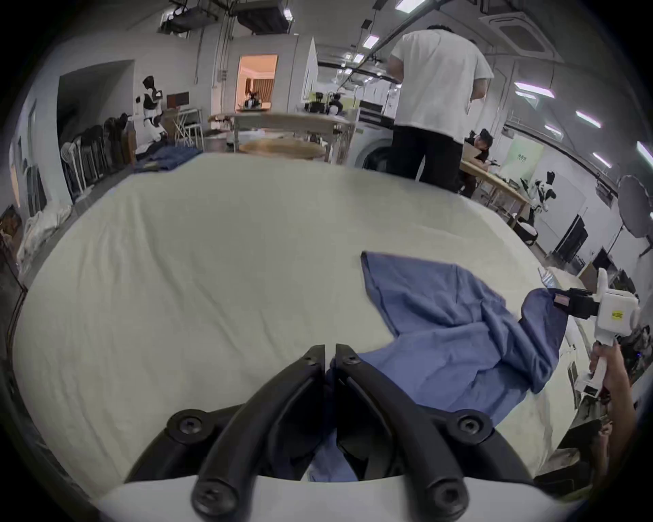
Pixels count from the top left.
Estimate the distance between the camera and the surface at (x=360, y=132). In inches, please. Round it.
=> About 41 inches
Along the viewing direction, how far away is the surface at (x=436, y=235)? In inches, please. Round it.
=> About 19 inches
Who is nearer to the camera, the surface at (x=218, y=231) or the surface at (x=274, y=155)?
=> The surface at (x=218, y=231)
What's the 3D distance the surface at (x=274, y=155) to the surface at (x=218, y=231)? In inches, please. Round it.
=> About 45 inches
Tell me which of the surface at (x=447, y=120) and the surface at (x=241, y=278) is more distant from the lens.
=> The surface at (x=447, y=120)
